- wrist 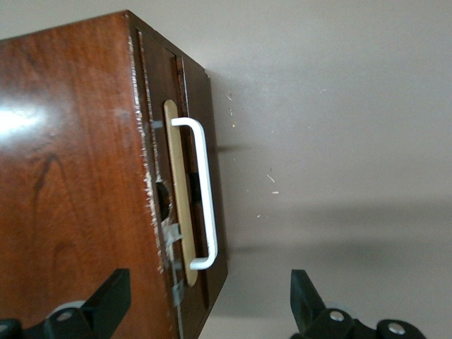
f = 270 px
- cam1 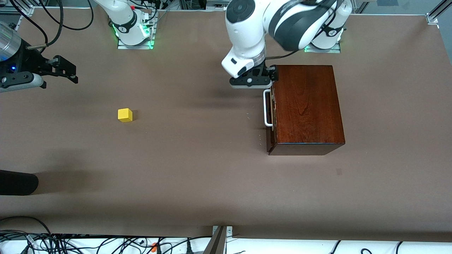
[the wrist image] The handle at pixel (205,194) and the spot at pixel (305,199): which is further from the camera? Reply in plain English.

Of the two, the handle at pixel (205,194) and the spot at pixel (305,199), the farther is the spot at pixel (305,199).

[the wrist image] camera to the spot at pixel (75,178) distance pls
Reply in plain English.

From where the picture was taken, the spot at pixel (75,178) is about 261 mm away.

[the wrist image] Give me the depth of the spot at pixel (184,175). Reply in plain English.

The depth of the spot at pixel (184,175) is 301 mm.

